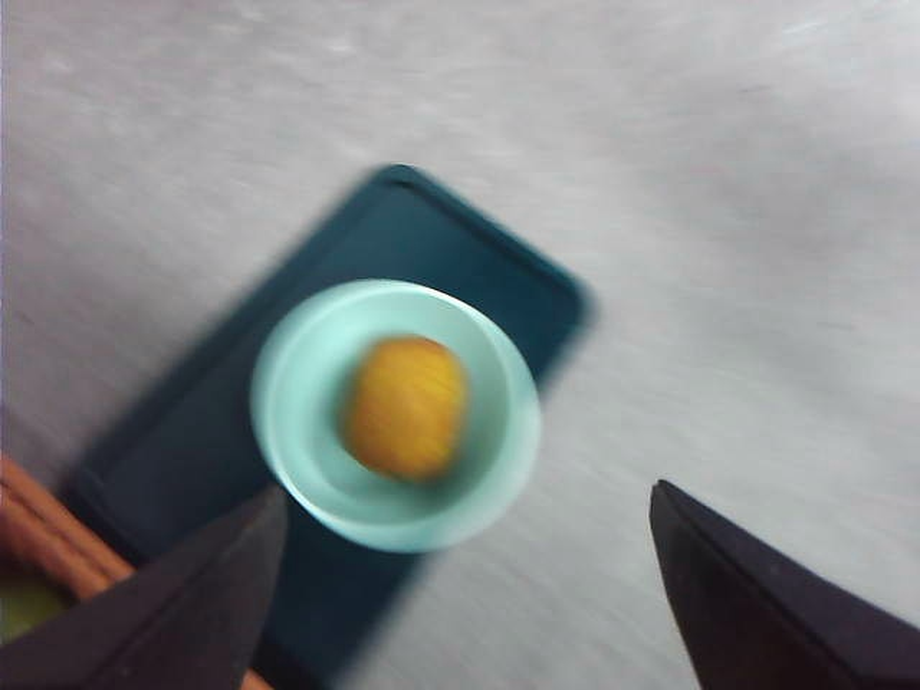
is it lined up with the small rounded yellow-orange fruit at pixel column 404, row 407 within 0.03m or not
No.
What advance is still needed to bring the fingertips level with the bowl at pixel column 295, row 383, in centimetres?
~18.1cm.
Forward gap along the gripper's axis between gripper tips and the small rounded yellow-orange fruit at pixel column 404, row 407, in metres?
~0.171m.
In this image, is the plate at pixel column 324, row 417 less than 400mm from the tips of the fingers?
Yes.
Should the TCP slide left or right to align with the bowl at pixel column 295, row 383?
Left.
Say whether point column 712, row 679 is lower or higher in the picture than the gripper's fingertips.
Lower.
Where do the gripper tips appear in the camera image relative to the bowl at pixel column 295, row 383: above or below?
Below.
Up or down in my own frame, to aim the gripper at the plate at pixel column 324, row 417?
Down.
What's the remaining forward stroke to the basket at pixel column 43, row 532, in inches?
~4.1in.
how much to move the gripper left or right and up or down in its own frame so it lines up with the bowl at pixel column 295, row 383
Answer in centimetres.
Left by 8.5cm; down by 5.5cm.
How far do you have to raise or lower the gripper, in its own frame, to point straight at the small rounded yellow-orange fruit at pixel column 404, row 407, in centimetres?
Down by 6.3cm.
